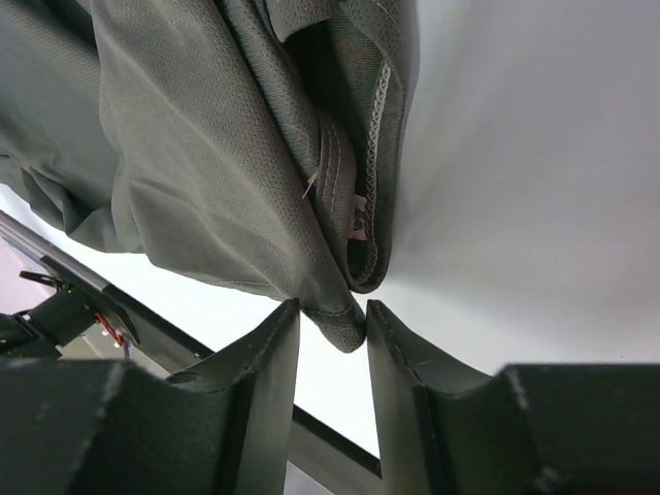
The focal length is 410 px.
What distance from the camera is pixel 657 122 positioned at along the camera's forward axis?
3.81 inches

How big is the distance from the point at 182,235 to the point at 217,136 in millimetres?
88

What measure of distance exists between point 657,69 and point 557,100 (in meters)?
0.022

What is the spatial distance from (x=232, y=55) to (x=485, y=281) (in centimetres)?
12.9

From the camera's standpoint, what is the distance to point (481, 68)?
11.1 centimetres

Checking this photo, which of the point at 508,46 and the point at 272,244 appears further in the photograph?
the point at 272,244

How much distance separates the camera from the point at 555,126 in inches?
4.35

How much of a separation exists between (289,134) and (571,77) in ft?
0.269

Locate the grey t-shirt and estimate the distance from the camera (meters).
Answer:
(207,135), 0.130 meters

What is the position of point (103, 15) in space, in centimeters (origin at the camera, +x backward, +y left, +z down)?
(-12.6, 8.1, -7.9)

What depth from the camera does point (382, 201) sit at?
15.1 cm

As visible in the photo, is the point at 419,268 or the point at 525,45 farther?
the point at 419,268

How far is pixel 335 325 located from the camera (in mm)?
141

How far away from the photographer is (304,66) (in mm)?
126

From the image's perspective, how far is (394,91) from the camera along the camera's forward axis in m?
0.119

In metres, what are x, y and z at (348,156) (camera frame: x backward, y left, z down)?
(-0.132, -0.002, -0.032)

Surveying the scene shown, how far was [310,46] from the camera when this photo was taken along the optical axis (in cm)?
12.1
